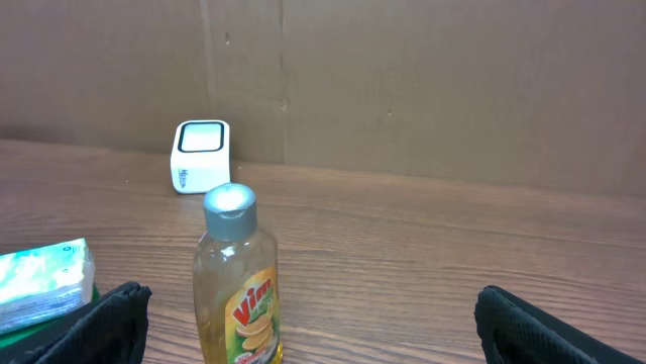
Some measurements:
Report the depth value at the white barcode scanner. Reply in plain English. Its depth is about 51.4 cm.
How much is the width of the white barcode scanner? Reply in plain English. Probably around 8.8 cm.
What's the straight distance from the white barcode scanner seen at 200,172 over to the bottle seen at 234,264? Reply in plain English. Close to 35.1 cm.
